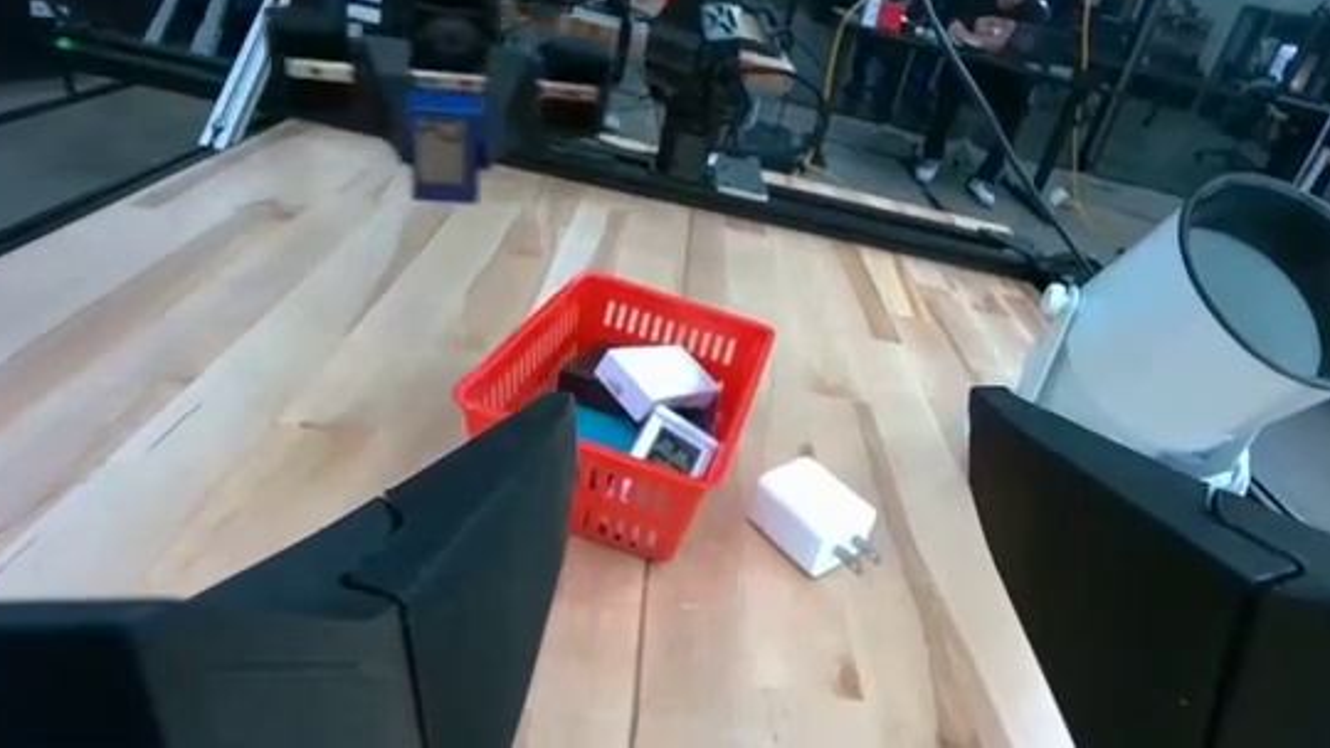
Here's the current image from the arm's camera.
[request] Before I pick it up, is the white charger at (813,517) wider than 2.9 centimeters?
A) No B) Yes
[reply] B
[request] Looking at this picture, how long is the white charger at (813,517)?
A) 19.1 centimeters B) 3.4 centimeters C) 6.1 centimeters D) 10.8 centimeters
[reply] C
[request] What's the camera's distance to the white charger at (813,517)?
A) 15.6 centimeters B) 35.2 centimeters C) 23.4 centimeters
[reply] B
